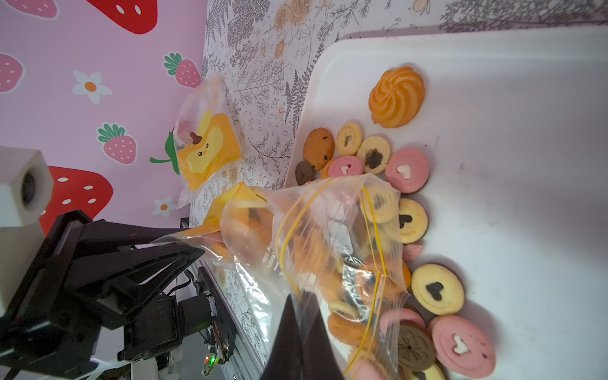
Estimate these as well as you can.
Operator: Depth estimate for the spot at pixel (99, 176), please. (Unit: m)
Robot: 0.521 m
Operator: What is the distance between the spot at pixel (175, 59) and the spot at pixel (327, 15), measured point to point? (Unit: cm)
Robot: 49.5 cm
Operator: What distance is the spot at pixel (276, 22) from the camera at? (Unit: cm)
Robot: 29.6 cm
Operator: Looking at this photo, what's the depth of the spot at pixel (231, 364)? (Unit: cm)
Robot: 39.7 cm
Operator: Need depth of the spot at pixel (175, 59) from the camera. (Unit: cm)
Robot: 54.9 cm
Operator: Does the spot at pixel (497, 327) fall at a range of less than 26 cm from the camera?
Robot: Yes
